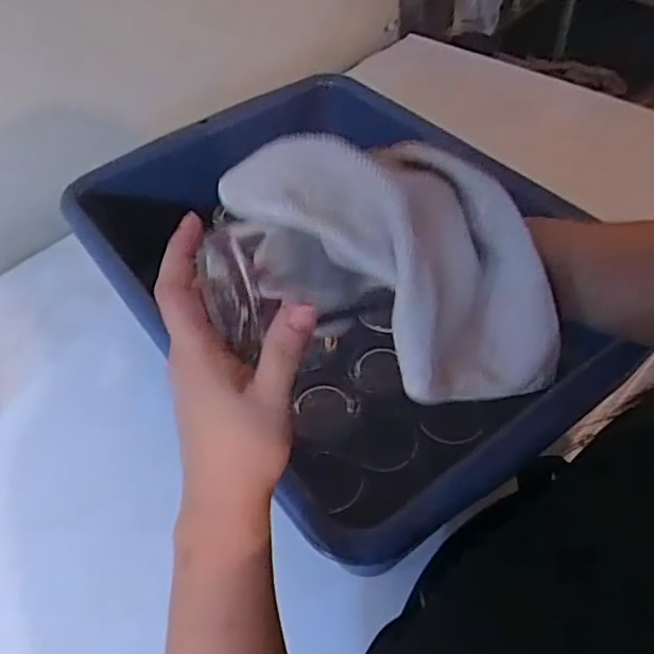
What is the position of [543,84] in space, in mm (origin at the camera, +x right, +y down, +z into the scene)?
(333, -374, 948)

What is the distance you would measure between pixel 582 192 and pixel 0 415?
837 mm

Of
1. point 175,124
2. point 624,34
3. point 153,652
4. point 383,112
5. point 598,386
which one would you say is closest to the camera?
point 598,386

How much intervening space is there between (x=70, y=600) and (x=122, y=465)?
0.12 meters

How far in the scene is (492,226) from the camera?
31.8 centimetres

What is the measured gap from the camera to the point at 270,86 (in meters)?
1.34

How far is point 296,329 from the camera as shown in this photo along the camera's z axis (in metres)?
0.28

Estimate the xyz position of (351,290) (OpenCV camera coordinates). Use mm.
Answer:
(14, -21, 352)

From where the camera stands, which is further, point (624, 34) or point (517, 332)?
point (624, 34)

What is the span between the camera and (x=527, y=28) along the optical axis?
44.47 inches

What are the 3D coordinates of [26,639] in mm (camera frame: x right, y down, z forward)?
(-239, 249, 489)

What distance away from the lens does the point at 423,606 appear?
0.41m

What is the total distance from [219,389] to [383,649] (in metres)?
0.23

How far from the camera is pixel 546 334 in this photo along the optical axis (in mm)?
351

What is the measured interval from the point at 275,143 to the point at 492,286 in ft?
0.44

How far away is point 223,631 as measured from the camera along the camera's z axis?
274 mm

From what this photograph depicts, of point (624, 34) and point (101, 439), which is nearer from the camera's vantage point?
point (101, 439)

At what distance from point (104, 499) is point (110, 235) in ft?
0.85

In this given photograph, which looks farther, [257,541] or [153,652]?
[153,652]

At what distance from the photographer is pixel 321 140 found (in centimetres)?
29.0

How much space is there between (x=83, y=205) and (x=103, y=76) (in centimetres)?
43.5

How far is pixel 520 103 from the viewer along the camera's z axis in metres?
0.93

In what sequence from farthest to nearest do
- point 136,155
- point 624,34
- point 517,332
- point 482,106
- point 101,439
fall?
point 624,34, point 482,106, point 136,155, point 101,439, point 517,332
